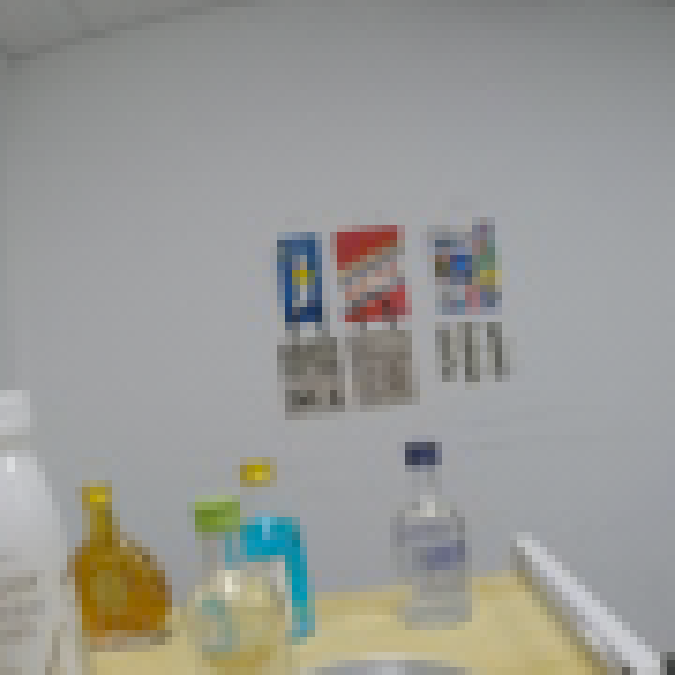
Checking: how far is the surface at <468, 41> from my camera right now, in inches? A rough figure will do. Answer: That's 83 in.
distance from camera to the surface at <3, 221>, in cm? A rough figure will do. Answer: 209 cm from the camera.
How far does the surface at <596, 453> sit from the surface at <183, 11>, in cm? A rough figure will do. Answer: 212 cm or so.
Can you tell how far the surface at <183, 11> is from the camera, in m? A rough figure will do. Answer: About 2.13 m from the camera.
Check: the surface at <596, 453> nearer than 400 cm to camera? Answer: yes
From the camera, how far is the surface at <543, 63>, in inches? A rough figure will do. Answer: Roughly 83 in.
